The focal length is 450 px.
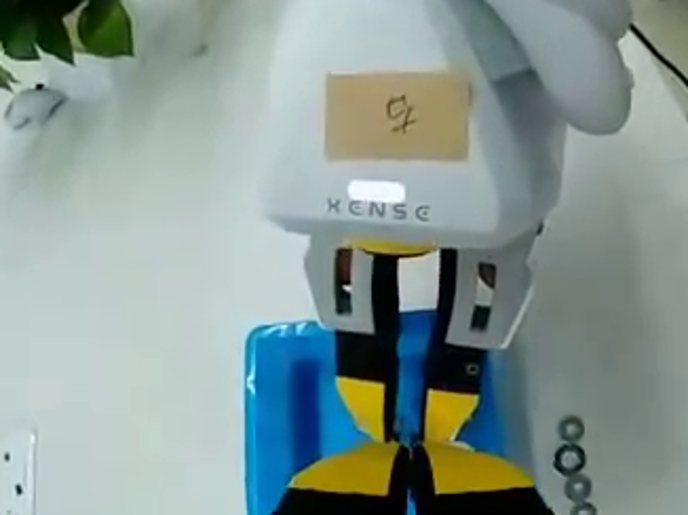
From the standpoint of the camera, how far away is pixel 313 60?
0.077m

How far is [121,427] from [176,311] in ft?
0.318

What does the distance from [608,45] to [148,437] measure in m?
0.321

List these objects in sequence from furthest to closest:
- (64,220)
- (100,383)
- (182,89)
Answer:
(182,89) > (64,220) > (100,383)

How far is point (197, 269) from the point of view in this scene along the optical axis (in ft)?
1.062

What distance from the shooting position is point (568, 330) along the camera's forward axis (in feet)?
0.802

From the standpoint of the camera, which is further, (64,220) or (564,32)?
(64,220)

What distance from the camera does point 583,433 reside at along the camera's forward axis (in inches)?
8.45

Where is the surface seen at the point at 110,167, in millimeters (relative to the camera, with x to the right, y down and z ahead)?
(-242, -88, 406)

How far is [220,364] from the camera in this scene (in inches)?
11.21

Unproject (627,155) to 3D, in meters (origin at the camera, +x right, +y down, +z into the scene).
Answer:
(0.219, -0.080, 0.290)

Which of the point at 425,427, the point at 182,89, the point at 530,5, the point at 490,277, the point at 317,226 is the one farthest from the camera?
the point at 182,89

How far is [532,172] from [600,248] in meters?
0.226

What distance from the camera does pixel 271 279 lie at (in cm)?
30.6

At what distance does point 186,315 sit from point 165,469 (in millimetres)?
111

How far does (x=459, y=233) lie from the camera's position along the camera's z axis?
0.256 ft

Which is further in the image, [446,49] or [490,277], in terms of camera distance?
[490,277]

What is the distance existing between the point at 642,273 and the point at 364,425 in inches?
8.16

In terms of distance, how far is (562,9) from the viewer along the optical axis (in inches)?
2.25

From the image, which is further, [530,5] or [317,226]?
[317,226]

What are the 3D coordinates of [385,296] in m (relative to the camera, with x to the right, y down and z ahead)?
(0.016, 0.015, 0.172)

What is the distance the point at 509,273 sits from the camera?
0.481ft

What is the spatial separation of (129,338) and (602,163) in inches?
15.08
